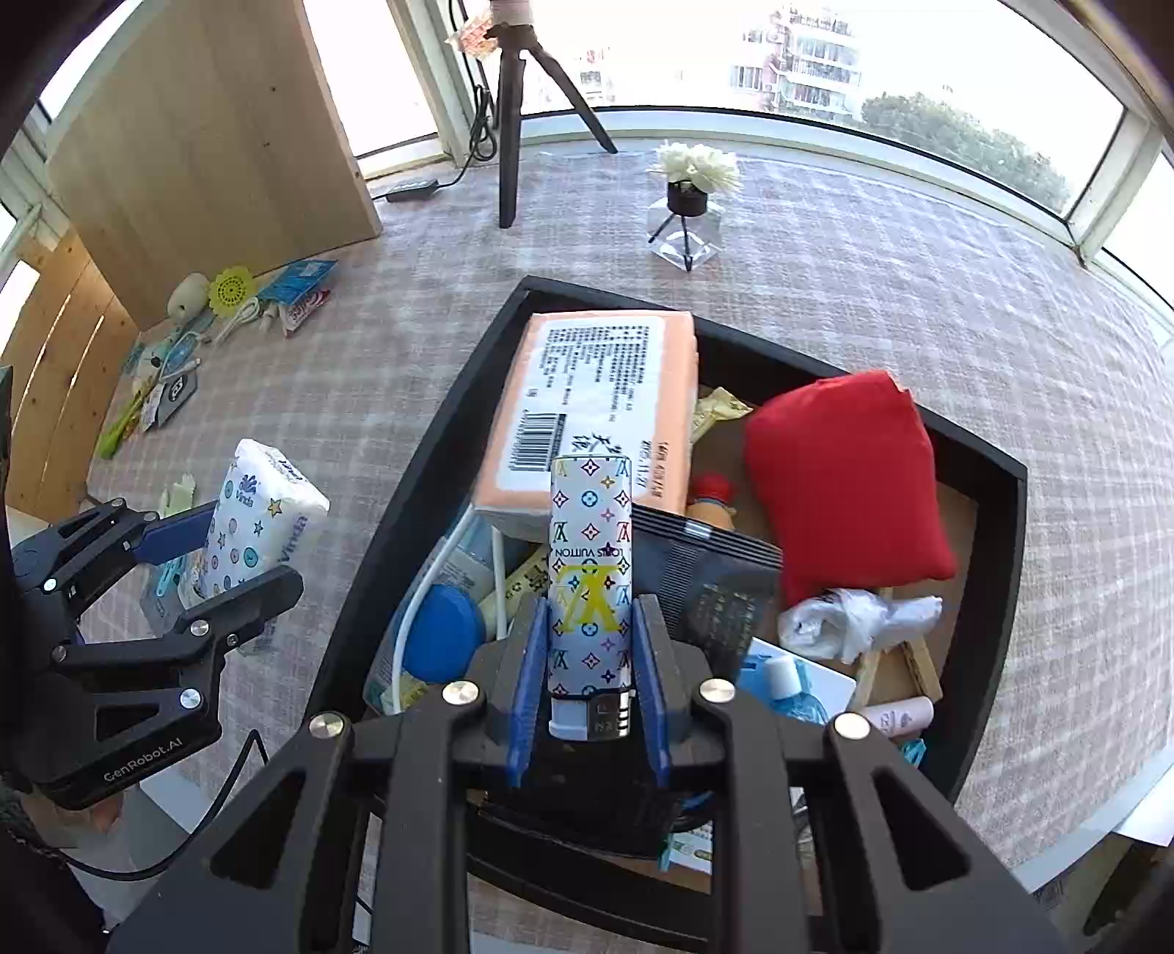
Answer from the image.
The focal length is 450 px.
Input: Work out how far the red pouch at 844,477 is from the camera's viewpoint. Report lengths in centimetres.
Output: 20
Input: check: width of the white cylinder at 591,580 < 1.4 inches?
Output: yes
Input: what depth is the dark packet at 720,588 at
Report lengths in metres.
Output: 0.16
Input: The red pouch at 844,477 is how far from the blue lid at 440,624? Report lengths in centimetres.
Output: 21
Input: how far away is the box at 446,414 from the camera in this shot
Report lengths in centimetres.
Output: 24
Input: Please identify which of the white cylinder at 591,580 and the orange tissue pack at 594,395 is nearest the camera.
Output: white cylinder
